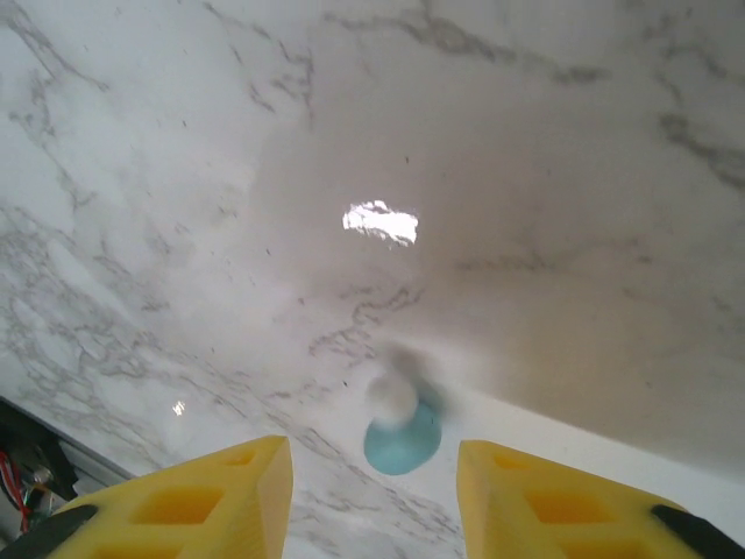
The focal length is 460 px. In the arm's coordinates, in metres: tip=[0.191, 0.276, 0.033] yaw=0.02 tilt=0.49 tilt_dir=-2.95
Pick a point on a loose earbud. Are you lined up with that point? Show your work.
Loose earbud: pixel (402, 441)
Going straight down, the gripper lands at: (420, 386)
Gap right in the image ≈ -0.001 m
Gap up in the image ≈ -0.012 m
Image right, in the arm's axes = (cos(yaw), sin(yaw)) = (cos(0.02), sin(0.02)) = (1.000, 0.020)
Image up, in the arm's axes = (-sin(yaw), cos(yaw)) = (-0.020, 1.000)
Move = gap right * image right + gap up * image up = -0.001 * (1.000, 0.020) + (-0.012) * (-0.020, 1.000) = (-0.001, -0.012) m
Target = tip + move = (0.191, 0.276) + (-0.001, -0.012) = (0.190, 0.264) m
Distance to move = sqrt((-0.001)^2 + (-0.012)^2) = 0.012 m
Lined up (within 0.02 m)? 0.012 < 0.02, so yes
